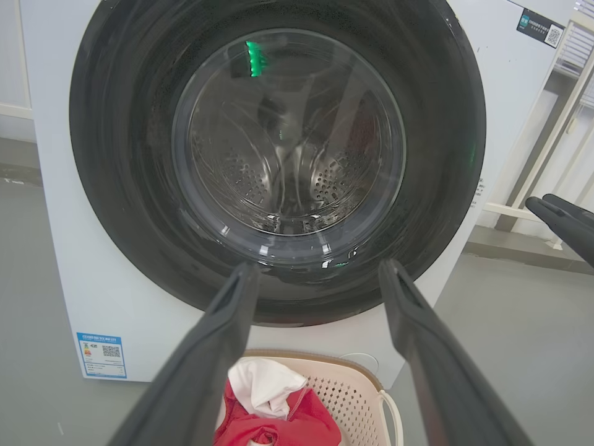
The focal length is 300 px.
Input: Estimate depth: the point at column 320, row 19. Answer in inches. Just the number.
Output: 13.1
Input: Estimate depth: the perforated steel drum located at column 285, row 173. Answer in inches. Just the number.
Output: 18.1
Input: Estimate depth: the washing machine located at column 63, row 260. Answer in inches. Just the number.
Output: 18.2
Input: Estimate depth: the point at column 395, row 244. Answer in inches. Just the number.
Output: 17.3
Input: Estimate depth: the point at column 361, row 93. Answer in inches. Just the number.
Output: 15.1
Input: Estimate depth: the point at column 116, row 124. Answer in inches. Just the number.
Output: 14.1
